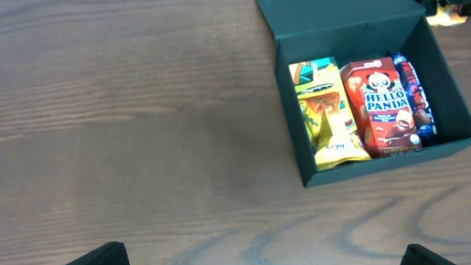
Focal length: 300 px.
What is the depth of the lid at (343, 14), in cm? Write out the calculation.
True span ≈ 20.8 cm
Edge pixels: (263, 14), (422, 14)
Apparent span = 422 - 263 = 159 px
Distance = focal length × true span / apparent span = 300 × 20.8 / 159 = 39.2 cm
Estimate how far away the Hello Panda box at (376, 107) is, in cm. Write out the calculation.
True span ≈ 6.8 cm
Edge pixels: (355, 115), (406, 98)
Apparent span = √((406 - 355)² + (115 - 98)²) = 54 px
Distance = focal length × true span / apparent span = 300 × 6.8 / 54 = 37.8 cm
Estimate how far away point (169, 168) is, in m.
0.406
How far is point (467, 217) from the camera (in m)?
0.380
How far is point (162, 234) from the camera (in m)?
0.380
